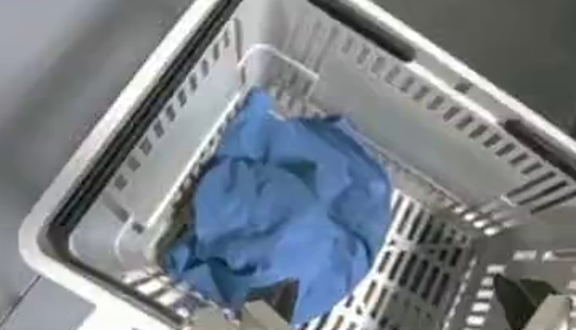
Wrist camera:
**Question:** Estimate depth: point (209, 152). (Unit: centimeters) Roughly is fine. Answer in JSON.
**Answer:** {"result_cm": 62}

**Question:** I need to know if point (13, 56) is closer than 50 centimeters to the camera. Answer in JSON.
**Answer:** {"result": false}

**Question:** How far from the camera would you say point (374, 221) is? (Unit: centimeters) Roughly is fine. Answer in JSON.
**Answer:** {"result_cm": 63}

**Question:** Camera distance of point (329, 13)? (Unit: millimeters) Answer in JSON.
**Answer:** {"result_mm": 481}

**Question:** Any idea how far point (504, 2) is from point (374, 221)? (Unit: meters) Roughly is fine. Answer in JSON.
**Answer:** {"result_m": 0.45}

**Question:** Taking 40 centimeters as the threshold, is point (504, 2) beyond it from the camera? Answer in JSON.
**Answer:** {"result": true}

